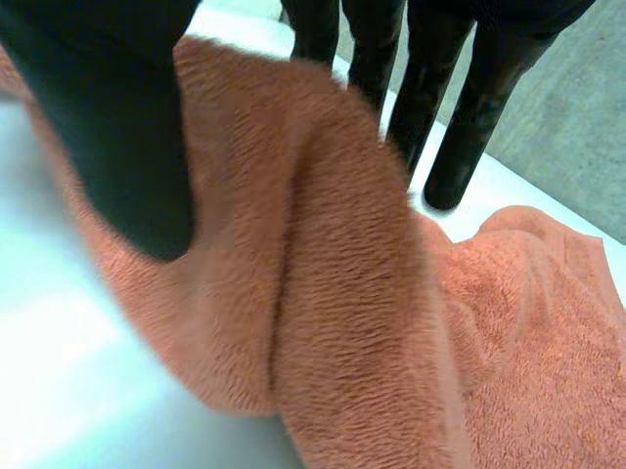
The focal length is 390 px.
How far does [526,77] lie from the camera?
22.74 inches

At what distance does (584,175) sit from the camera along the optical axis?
556mm

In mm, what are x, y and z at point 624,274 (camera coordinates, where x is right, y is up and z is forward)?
(376, -51, 455)

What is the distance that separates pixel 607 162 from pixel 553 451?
0.495 metres

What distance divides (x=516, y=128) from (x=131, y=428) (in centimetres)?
64.8

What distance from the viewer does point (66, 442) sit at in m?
0.139

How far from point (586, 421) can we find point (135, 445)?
0.761 ft

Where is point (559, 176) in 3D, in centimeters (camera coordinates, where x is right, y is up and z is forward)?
(37.8, 8.3, 57.7)

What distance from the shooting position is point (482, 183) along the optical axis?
1.708 feet

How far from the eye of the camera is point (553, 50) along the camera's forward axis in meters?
0.550

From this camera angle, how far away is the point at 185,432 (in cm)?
15.2

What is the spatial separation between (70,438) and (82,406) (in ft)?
0.036

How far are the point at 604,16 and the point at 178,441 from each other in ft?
2.213

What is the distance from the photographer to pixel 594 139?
0.539m

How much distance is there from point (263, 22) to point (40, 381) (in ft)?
2.672

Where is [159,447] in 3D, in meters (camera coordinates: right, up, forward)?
(-0.057, -0.083, 0.146)

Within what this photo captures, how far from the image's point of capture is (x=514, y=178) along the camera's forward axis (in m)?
0.591

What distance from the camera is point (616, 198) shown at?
0.536m
